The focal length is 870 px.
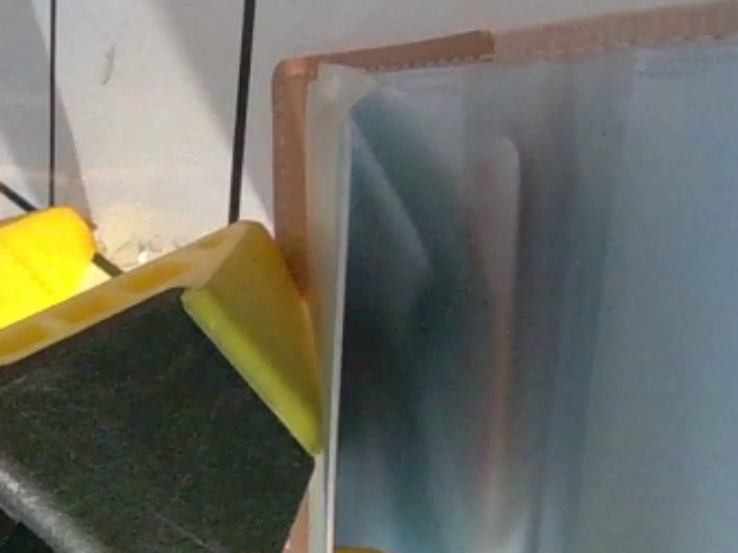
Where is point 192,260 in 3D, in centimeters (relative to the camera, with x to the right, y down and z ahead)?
(-2.8, -0.3, 13.4)

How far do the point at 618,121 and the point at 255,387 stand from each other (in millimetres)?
60

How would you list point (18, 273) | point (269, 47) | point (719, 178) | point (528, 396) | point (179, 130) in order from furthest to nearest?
point (18, 273) > point (179, 130) > point (269, 47) > point (528, 396) > point (719, 178)

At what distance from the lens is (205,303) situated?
0.385ft

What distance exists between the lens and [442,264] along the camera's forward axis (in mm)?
118

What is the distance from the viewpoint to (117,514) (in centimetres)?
11.0

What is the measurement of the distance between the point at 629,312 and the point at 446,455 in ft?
0.118

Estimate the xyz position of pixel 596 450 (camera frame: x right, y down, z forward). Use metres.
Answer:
(0.026, 0.020, 0.104)

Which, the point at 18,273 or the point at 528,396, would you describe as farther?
the point at 18,273

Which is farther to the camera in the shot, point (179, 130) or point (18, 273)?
point (18, 273)

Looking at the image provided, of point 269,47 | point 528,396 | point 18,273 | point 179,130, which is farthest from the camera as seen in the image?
point 18,273

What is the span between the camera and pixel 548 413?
10.8cm

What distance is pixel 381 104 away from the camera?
0.398ft

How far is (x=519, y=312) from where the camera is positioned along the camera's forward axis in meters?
0.109

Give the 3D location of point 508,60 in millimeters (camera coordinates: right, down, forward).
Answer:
(17, -27, 112)

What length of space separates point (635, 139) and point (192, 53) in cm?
10.9

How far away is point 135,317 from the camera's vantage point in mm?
112

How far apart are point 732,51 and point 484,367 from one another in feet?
0.157

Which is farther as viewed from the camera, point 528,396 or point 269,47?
point 269,47

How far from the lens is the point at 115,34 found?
205 mm

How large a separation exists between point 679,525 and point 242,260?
0.233 ft

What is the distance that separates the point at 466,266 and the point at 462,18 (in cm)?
3.5

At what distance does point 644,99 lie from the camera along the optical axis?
0.310 feet
